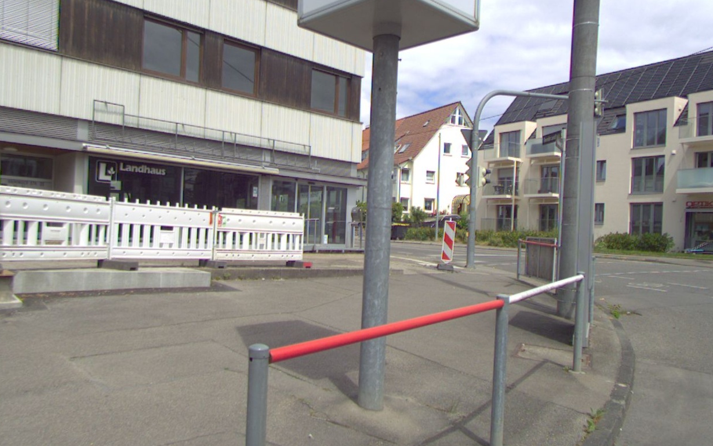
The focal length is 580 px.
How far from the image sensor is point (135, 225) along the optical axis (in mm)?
9434

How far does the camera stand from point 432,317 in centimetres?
813

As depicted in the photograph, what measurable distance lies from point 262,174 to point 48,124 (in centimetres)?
644

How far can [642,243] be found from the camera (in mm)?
35787

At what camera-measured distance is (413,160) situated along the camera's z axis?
195ft

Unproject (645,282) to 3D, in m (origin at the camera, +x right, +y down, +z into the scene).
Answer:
(7.06, 1.42, 14.89)

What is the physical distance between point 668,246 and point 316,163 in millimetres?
24529

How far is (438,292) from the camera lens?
10582 millimetres

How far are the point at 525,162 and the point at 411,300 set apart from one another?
37217mm

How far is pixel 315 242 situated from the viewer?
19.4 meters

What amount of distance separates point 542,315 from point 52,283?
23.6ft

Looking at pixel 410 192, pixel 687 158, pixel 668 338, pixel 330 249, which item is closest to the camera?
pixel 668 338

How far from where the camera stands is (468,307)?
30.2ft

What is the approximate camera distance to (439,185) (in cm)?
6065

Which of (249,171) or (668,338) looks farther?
(249,171)

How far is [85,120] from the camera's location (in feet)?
45.0

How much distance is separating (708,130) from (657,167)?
160 inches

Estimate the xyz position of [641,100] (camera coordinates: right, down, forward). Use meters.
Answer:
(17.67, -7.36, 37.85)

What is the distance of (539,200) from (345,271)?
33723 mm

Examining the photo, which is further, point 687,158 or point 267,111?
point 687,158

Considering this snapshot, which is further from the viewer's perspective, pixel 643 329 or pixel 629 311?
pixel 629 311

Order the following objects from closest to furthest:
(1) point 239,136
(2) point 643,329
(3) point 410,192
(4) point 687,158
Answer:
(2) point 643,329 → (1) point 239,136 → (4) point 687,158 → (3) point 410,192

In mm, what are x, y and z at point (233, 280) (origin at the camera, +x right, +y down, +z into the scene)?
(-2257, 1003, 10317)
